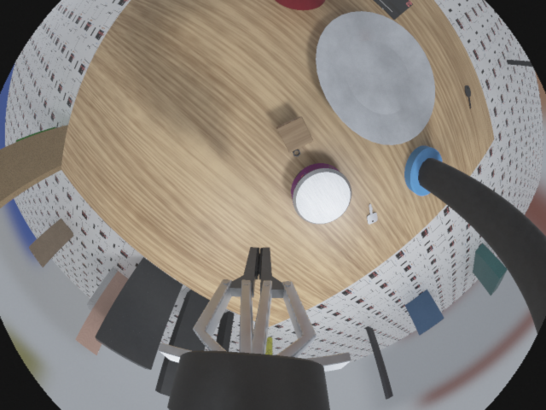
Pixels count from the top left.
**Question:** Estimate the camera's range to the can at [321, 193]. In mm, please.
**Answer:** 237 millimeters

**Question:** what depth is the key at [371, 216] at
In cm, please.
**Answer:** 29.1 centimeters

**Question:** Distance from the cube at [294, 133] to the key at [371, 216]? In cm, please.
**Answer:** 20.1 centimeters

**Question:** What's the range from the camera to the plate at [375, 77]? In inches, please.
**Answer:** 7.4 inches

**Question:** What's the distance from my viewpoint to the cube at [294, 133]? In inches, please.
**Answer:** 8.0 inches

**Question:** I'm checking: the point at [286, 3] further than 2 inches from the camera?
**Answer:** yes

